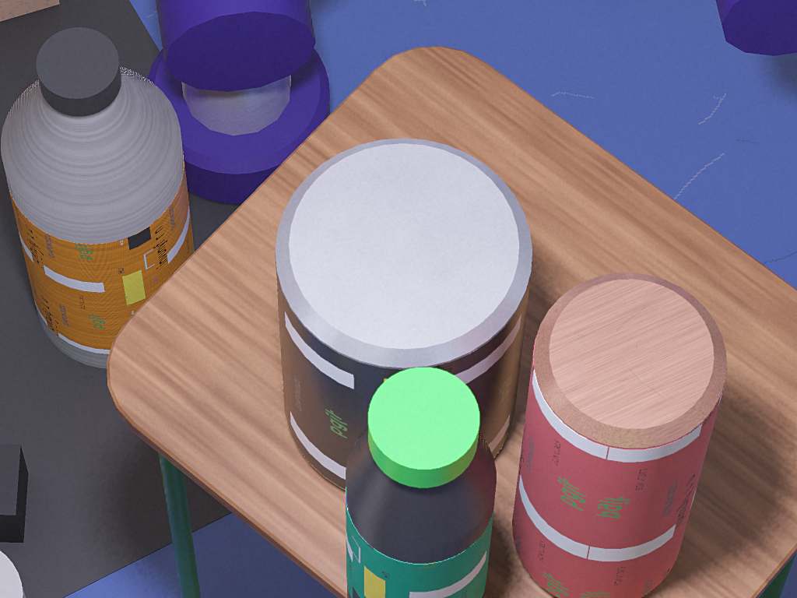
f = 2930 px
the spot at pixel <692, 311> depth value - 805mm
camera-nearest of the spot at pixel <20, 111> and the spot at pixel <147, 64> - the spot at pixel <20, 111>
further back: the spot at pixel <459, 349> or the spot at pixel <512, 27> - the spot at pixel <512, 27>
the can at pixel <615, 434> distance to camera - 791mm
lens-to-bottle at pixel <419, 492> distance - 800mm
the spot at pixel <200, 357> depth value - 945mm
